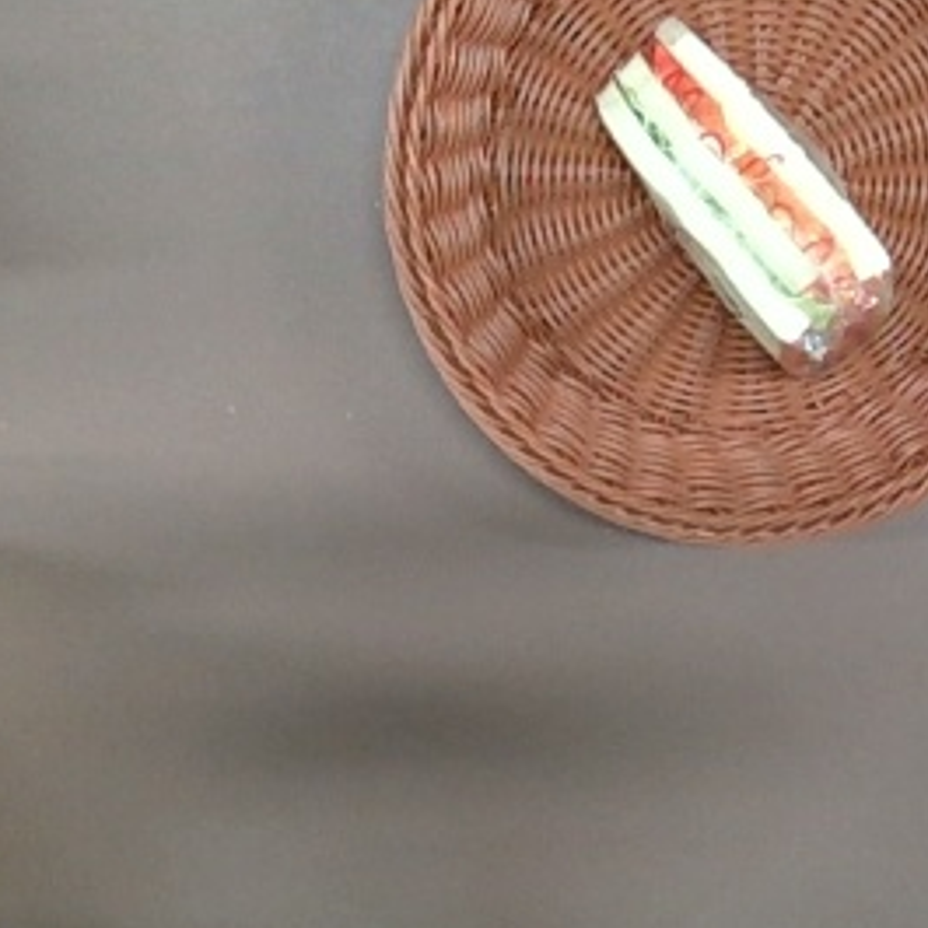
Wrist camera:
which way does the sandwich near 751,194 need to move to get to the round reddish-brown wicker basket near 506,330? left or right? left
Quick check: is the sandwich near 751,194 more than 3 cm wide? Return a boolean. true
